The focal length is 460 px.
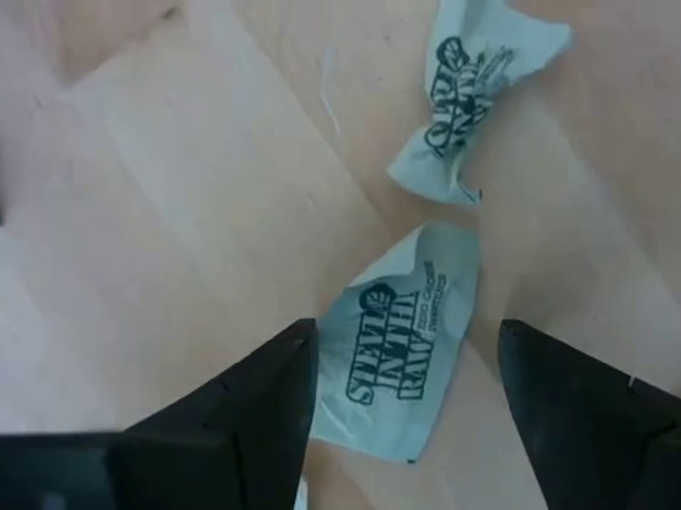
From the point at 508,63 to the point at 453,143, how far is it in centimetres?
2.2

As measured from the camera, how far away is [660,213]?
0.340 feet

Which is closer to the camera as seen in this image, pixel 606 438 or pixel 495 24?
pixel 606 438

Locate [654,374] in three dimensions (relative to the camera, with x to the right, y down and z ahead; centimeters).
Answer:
(7.7, 2.9, 10.6)

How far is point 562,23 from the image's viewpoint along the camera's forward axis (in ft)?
0.335

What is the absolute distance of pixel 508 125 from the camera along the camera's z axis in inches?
4.11

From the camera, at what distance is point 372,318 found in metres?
0.106

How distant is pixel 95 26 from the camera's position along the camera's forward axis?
0.110 metres

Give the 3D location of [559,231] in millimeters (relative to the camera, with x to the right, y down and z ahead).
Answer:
(52, -6, 106)

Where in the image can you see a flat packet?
(396, 340)

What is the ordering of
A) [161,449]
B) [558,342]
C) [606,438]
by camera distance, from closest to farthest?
[161,449] < [606,438] < [558,342]

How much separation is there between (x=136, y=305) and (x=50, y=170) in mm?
38

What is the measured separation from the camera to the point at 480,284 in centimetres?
10.8

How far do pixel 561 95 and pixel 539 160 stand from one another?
1.6 centimetres

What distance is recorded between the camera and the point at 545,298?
0.351 feet

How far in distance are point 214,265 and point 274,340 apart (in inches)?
1.15

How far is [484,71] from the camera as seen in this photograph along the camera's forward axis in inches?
3.80
